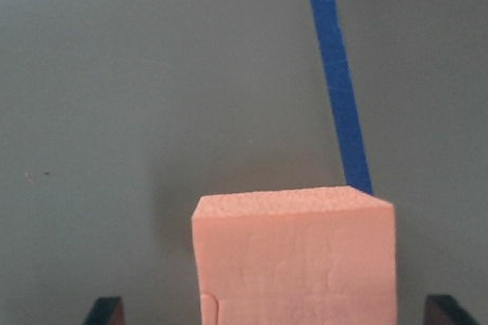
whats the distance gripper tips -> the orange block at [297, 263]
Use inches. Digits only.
1.0

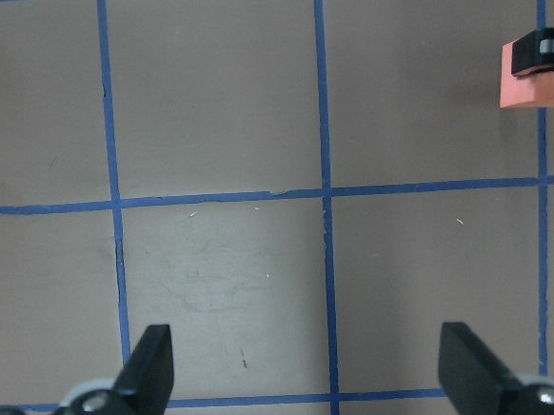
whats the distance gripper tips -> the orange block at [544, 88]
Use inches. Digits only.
15.4

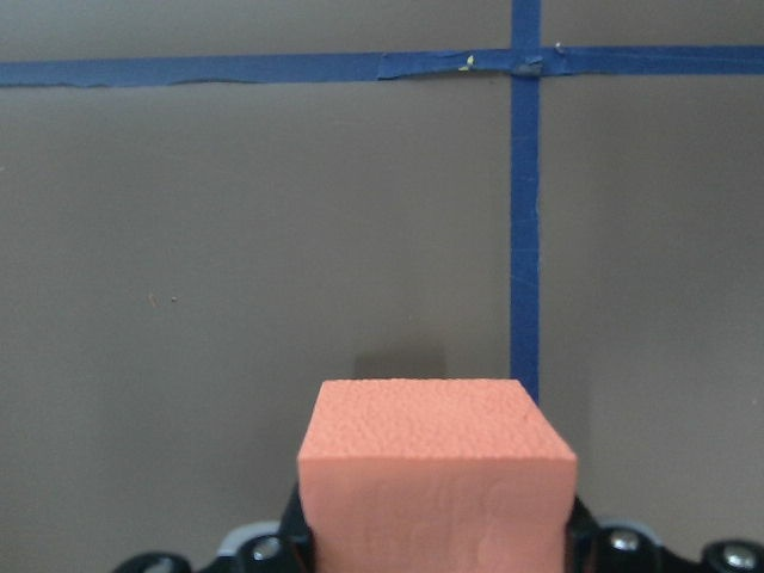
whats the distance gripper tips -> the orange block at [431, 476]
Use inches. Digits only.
1.3

